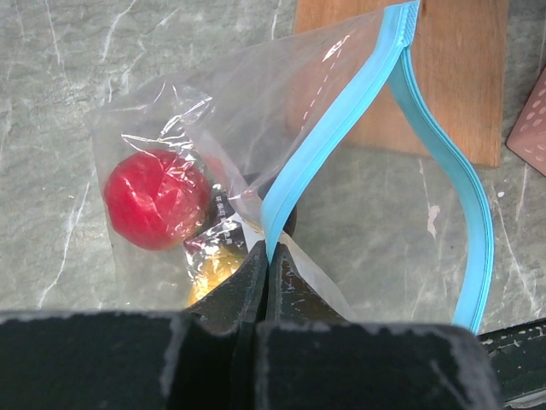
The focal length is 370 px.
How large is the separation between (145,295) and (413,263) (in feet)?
0.81

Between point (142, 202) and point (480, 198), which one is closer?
point (480, 198)

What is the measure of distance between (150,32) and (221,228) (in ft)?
0.63

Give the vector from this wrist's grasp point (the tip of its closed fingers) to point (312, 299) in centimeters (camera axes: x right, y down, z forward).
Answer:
(0.9, 0.4, -6.2)

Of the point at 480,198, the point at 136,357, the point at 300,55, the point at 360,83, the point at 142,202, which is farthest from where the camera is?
the point at 300,55

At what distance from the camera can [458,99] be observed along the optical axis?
355 mm

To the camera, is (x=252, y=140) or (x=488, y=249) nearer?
(x=488, y=249)

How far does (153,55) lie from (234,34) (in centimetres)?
7.5

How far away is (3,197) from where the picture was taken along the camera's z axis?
0.30m

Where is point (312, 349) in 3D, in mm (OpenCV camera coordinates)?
(4, 13, 32)

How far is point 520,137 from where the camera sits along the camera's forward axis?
1.152 ft

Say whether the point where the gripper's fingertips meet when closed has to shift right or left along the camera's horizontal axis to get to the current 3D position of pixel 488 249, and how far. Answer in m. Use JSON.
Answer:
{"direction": "right", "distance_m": 0.105}

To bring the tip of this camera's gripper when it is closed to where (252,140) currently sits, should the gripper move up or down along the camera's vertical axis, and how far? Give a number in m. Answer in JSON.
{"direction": "up", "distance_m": 0.076}

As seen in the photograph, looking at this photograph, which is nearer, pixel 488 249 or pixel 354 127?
pixel 488 249

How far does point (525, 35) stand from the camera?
0.39 metres

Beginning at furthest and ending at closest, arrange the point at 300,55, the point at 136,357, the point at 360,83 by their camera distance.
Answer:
the point at 300,55 > the point at 360,83 > the point at 136,357

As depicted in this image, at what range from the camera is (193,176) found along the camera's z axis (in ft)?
0.88

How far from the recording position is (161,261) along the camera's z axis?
0.32m

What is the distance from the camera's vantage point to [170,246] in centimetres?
26.6

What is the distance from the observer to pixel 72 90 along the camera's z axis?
0.32m

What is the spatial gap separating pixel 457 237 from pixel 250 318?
1.110 feet

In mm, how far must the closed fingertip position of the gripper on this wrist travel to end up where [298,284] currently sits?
51

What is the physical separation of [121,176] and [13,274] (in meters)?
0.13

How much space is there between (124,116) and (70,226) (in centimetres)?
10.2

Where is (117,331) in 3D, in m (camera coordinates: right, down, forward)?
(-0.014, 0.011, 0.034)

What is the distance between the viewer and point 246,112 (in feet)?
1.09

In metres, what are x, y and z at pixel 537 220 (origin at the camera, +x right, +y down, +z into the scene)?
(0.280, 0.017, 0.373)
